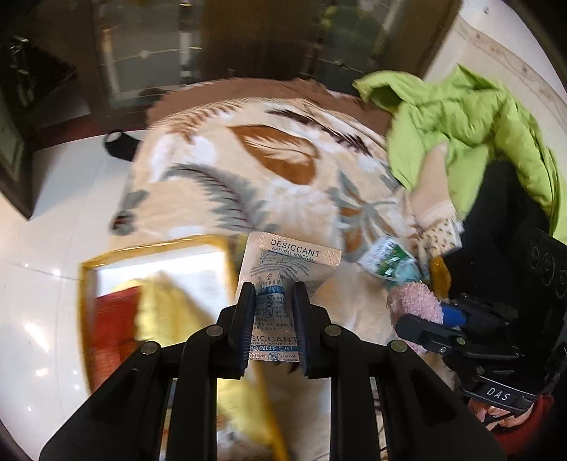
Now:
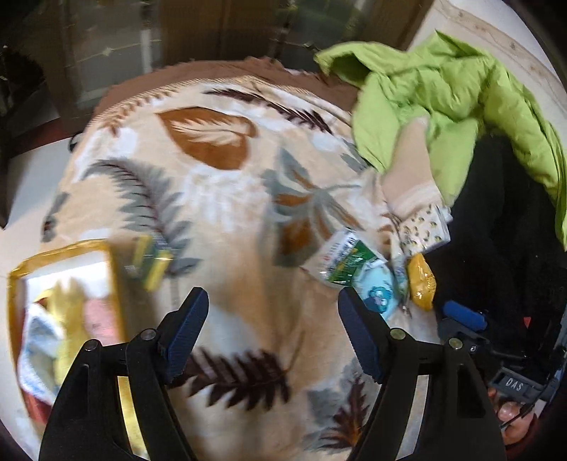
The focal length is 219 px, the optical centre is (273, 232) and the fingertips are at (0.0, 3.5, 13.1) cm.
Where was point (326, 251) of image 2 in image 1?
[374, 251]
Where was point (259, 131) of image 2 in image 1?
[321, 153]
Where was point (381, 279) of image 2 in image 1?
[412, 273]
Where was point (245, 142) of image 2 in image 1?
[313, 163]
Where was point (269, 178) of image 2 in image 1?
[333, 194]
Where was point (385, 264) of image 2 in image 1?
[414, 262]
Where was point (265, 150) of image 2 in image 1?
[328, 170]
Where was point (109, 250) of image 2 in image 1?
[225, 245]
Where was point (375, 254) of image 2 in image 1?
[408, 254]
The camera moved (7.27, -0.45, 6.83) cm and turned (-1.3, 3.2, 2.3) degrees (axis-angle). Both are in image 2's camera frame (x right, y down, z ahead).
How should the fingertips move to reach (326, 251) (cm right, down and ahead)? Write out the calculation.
Same point in image 1: (374, 251)
Lens distortion: too large to triangulate
Depth by eye: about 23.4 cm
Right of the camera: about 5.9 cm
Down from the camera: about 2.0 cm
Offset = (right, down, depth) - fingertips = (5.9, 2.0, 23.4) - (0.0, 3.5, 13.1) = (5.9, -1.5, 10.3) cm
Between the fingers? no
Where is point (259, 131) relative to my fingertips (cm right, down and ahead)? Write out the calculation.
Same point in image 1: (321, 153)
Lens distortion: too large to triangulate
Depth by eye: about 27.3 cm
Right of the camera: about -1.8 cm
Down from the camera: about -13.7 cm
Offset = (right, down, depth) - fingertips = (-1.8, -13.7, 27.3) - (0.0, 3.5, 13.1) = (-1.8, -17.2, 14.2) cm
Between the fingers? no
